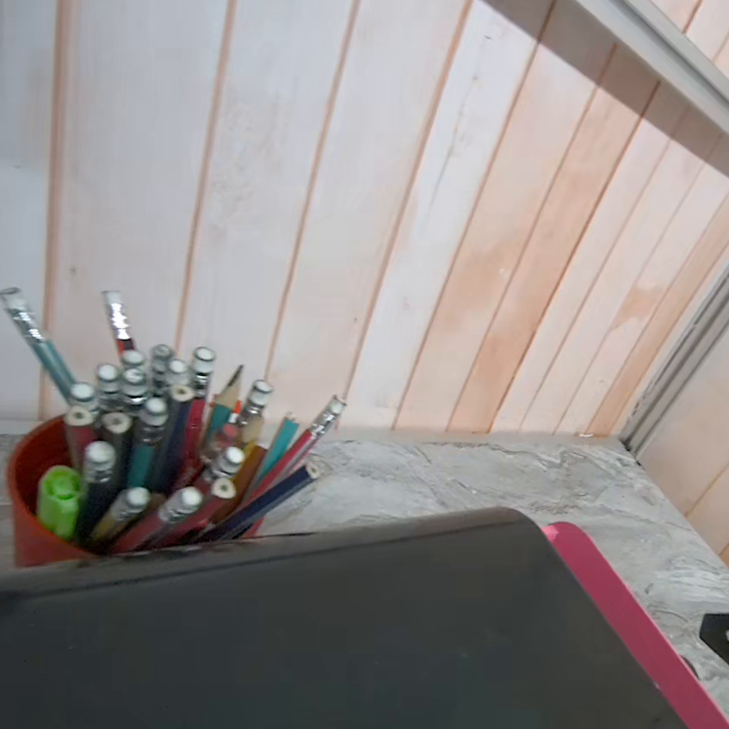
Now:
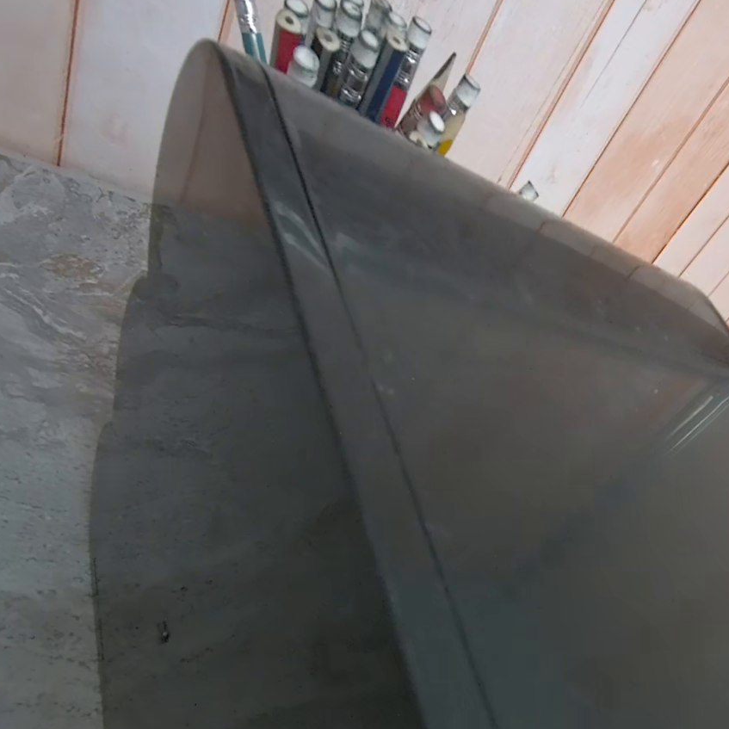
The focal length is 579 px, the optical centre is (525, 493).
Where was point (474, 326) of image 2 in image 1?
[175, 641]
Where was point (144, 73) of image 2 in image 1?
out of view
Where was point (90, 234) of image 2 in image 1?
out of view
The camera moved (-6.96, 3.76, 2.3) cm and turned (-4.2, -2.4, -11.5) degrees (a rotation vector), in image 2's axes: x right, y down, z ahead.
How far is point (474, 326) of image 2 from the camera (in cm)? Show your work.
Match in image 1: (175, 641)
Lens distortion: small, but non-square pixels can throw off triangulation
Estimated depth ≈ 11.7 cm
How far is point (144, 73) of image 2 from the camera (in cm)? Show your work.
Match in image 1: out of view, so can't triangulate
Estimated depth ≈ 32.5 cm
